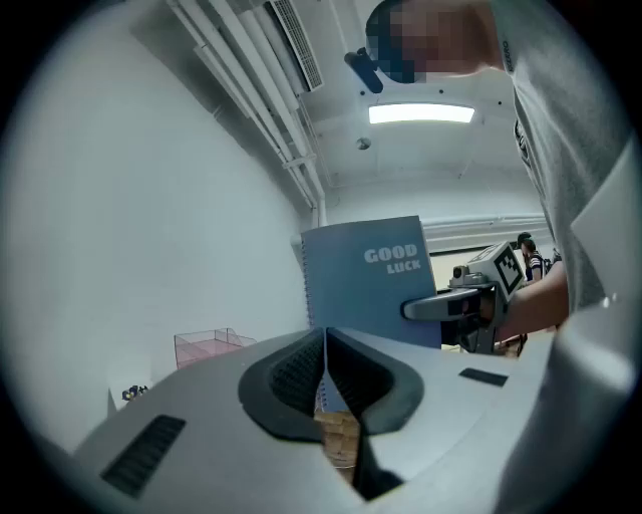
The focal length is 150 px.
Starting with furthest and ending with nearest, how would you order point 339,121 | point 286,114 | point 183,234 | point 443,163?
point 443,163, point 339,121, point 286,114, point 183,234

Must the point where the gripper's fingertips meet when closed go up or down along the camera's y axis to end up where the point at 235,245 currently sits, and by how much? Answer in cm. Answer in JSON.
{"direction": "up", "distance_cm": 10.9}

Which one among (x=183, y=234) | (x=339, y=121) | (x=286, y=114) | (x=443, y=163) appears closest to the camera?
(x=183, y=234)

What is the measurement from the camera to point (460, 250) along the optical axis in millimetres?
1809

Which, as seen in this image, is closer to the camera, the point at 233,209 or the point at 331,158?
the point at 233,209

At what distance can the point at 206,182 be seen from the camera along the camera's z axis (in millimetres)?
806

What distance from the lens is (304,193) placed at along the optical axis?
5.680ft

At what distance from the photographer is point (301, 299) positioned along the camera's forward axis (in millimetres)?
2019

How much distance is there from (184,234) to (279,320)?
1.192m

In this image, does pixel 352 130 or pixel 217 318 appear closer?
pixel 217 318

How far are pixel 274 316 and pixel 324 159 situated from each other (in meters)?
1.968

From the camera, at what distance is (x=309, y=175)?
5.020 feet

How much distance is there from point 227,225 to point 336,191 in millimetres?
1679

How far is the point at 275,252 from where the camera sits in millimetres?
1548

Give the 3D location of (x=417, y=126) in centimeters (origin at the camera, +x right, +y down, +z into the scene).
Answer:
(113.0, -148.8, 130.0)

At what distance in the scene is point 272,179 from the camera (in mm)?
1573

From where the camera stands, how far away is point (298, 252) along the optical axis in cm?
209.1

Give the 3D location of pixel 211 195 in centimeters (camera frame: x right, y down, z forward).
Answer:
(-74.0, -38.6, 84.6)

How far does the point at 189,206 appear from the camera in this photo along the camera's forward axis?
0.695 meters

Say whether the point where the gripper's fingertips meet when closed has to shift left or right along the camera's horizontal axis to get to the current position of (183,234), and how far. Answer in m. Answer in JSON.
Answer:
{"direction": "left", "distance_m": 0.771}

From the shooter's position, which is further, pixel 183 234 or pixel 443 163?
pixel 443 163

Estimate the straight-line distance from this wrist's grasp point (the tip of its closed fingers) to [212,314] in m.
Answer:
1.019

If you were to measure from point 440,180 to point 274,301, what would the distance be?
2.869 metres

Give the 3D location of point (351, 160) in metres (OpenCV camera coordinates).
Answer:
(0.395, -1.240, 1.821)

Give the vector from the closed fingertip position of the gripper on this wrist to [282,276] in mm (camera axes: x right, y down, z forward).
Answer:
(-448, 210, 1532)

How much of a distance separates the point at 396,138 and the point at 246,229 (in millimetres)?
1976

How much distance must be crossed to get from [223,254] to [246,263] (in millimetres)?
230
